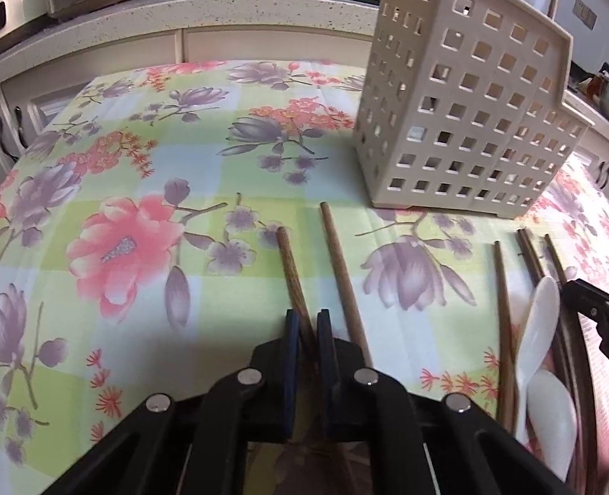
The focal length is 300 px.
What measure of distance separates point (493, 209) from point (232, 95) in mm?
258

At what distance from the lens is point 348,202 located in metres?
0.185

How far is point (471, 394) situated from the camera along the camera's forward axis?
11.8 centimetres

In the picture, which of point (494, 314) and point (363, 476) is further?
point (494, 314)

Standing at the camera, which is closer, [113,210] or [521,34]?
[521,34]

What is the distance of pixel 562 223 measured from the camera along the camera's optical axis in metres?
0.215

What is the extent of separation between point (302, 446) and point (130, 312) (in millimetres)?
100

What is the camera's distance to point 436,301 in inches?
5.85

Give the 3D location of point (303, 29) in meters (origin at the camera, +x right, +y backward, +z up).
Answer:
(-0.002, -0.299, 0.272)

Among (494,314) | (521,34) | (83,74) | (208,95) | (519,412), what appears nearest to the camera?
(521,34)

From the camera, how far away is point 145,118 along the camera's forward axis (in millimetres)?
230

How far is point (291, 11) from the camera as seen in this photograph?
270 mm

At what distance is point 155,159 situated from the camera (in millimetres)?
195

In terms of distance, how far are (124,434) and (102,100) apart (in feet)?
1.175

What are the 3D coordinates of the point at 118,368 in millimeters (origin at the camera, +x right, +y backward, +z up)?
(-85, -108, -55)

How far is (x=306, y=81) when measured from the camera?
0.994 ft

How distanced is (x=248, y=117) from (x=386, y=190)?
0.143m

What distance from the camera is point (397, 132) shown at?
0.139 m

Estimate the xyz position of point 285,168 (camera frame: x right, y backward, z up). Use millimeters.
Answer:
(-13, -199, 54)

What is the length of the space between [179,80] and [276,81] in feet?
0.377

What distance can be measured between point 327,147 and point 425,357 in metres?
0.164

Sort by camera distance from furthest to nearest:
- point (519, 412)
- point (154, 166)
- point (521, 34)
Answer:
point (154, 166)
point (519, 412)
point (521, 34)

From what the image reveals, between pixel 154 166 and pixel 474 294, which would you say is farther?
pixel 154 166
